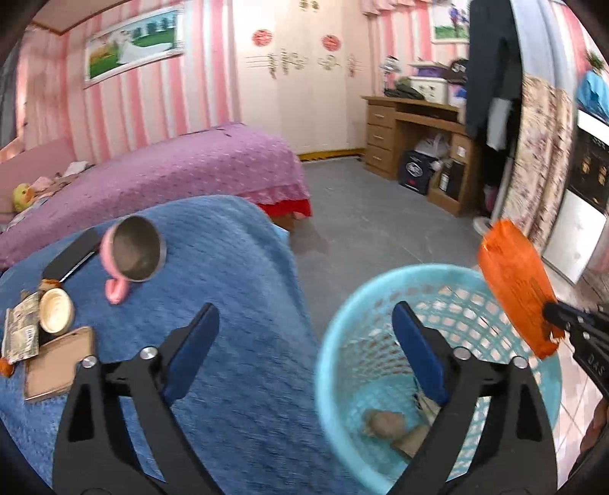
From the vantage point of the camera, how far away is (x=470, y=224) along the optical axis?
1289mm

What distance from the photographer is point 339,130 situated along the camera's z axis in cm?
245.4

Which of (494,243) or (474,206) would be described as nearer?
(494,243)

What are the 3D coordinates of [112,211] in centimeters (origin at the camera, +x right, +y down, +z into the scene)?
(-81.6, -13.1, 74.6)

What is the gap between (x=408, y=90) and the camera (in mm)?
1543

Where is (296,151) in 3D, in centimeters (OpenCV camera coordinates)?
(-8.2, -98.1, 241.0)

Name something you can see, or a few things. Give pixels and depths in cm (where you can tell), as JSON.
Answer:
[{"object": "packet", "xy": [21, 331]}, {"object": "light blue basket", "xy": [335, 342], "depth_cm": 17.2}, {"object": "dark phone", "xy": [72, 255]}, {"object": "pink cup", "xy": [133, 255], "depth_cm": 26.4}, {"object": "round lid", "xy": [57, 310]}, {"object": "blue blanket", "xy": [228, 304], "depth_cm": 20.5}]

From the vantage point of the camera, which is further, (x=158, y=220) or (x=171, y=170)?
(x=171, y=170)

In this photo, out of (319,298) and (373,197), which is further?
(373,197)

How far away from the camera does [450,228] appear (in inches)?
49.19

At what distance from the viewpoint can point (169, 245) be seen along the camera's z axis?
28.4 cm

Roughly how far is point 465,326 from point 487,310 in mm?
41

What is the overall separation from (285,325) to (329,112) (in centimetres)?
259.7

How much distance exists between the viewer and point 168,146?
135.4 centimetres

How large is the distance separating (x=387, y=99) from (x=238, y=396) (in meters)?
2.051

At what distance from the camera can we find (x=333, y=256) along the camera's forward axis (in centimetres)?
109.0

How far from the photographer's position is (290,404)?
134mm

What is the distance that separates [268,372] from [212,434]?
0.212 ft
